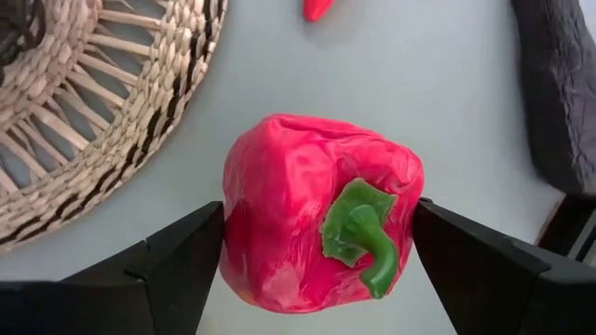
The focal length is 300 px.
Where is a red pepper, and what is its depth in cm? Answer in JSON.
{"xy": [317, 223], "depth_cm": 8.5}
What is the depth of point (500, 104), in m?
0.195
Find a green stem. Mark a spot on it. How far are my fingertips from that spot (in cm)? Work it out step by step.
Where the fingertips would meet: at (325, 216), depth: about 10.9 cm
Green stem: at (363, 228), depth: about 8.7 cm
Ahead = object depth - fingertip depth = 8.7 - 10.9 = -2.2 cm
Right of the fingertips: about 0.9 cm
Down from the fingertips: about 0.0 cm
Straight-line distance = sqrt(ahead^2 + right^2 + down^2) = sqrt((-2.2)^2 + 0.9^2 + 0.0^2) = 2.4 cm
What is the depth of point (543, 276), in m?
0.057
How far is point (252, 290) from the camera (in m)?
0.090
